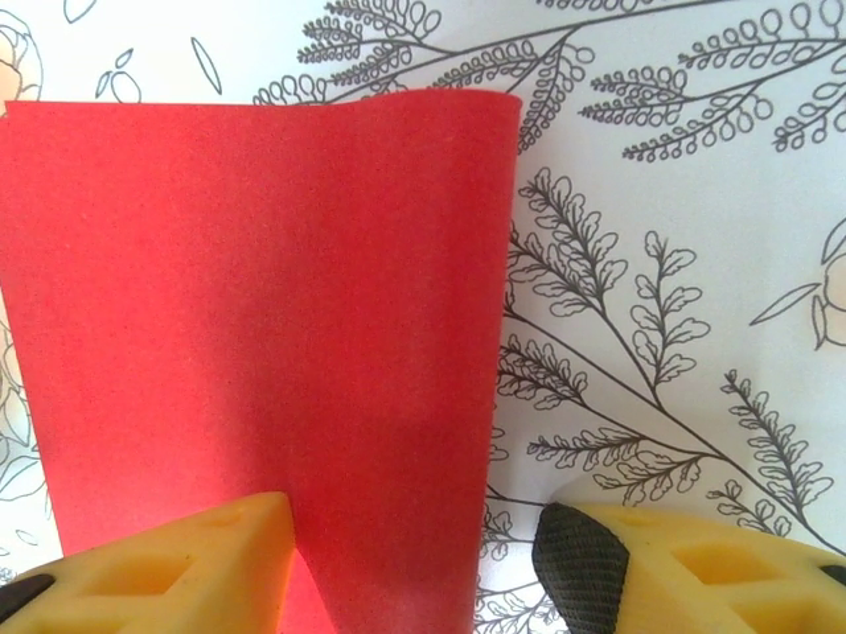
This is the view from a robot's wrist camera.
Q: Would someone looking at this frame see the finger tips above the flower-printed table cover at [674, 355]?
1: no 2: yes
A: 1
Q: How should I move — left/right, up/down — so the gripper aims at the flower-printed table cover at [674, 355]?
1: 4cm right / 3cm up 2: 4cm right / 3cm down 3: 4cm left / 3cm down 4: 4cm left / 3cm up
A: 1
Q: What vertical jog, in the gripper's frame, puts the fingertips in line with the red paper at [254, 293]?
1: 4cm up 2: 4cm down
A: 1
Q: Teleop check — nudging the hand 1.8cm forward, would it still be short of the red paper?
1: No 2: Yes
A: 1
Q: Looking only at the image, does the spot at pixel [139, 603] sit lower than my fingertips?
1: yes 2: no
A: 1
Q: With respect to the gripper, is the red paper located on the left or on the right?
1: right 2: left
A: 2
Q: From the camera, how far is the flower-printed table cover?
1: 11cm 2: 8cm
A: 2
